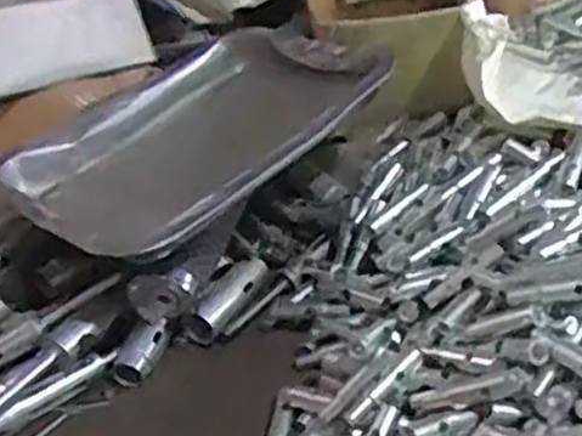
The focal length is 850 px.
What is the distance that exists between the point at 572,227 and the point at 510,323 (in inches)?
2.70

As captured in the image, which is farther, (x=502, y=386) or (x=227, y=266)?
(x=227, y=266)

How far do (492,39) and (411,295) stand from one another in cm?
19.1

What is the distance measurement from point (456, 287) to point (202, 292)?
16.4 centimetres

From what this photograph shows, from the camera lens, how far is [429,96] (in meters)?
0.71

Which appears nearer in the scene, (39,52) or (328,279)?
(328,279)

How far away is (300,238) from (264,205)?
0.04 metres

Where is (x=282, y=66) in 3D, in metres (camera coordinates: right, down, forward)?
(-0.007, -0.119, 0.666)

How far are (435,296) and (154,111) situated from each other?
10.65 inches

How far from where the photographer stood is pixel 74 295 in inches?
21.38

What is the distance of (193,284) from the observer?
20.62 inches

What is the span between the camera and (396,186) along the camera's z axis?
566 mm

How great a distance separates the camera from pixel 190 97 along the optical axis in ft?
2.13

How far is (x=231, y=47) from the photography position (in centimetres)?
67.2

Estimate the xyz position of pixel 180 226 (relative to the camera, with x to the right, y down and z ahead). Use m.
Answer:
(-0.062, 0.005, 0.481)

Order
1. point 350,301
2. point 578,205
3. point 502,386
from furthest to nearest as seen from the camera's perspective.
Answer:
point 350,301 → point 578,205 → point 502,386

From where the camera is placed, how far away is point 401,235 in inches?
20.83

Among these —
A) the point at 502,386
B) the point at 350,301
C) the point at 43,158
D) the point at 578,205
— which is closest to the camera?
the point at 502,386

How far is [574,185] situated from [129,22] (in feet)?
1.20

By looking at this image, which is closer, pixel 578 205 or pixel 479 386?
pixel 479 386

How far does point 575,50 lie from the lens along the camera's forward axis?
0.76 metres

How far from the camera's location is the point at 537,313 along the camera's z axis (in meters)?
0.42

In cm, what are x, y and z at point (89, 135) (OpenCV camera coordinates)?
(-14.3, -5.8, 60.6)
